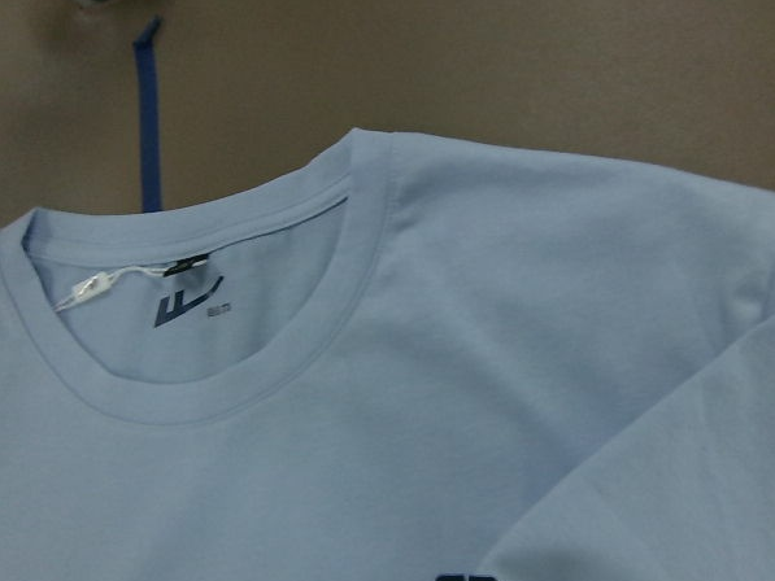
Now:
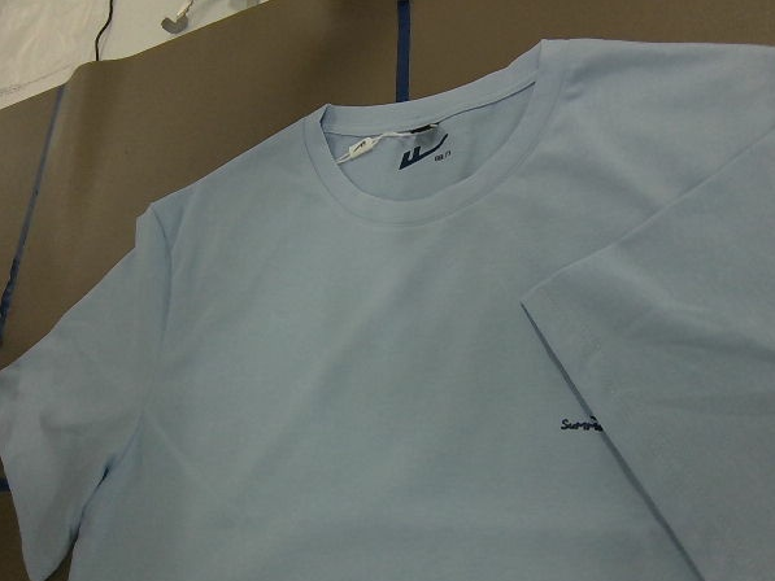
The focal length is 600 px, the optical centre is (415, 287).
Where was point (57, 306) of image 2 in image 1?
out of view
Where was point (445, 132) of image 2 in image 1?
[220, 273]
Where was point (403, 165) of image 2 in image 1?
[159, 320]
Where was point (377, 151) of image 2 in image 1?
[117, 293]
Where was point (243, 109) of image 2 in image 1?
out of view
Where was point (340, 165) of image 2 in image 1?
[61, 314]
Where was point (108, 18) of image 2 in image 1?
out of view
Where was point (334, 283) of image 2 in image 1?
[64, 523]
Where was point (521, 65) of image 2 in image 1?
[327, 166]
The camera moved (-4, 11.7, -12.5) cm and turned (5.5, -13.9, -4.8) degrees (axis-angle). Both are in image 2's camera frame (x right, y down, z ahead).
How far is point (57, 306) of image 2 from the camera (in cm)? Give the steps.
Same point in image 1: out of view, so can't triangulate
Estimated depth ≈ 51.0 cm
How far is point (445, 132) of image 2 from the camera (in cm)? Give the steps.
Same point in image 1: (220, 273)
Lens distortion: small
Without the rotation = (220, 273) rotated by (-5.5, 13.9, 4.8) degrees = (371, 321)
Shift in y = 321 − 132 = 189 px
Pixels from centre = 321 − 287 = 34 px
Depth = (focal length × move down − pixels from centre × move ahead) ÷ shift = (600 × 11.7 − 34 × (-12.5)) ÷ 189 = (7020 − (-425)) ÷ 189 = 7445 ÷ 189 = 39.4 cm
